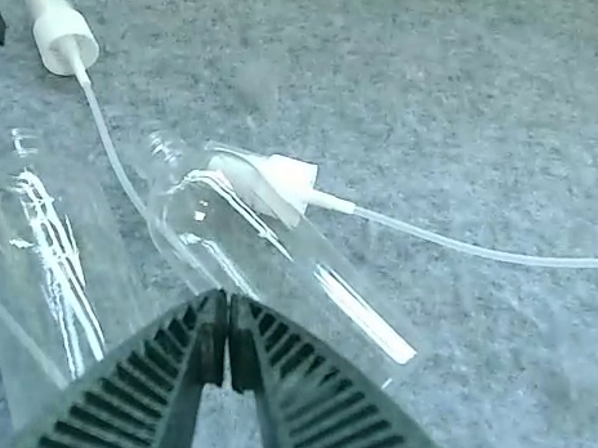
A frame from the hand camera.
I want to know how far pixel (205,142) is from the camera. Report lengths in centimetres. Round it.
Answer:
about 23 centimetres
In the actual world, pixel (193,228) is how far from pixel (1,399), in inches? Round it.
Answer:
about 3 inches
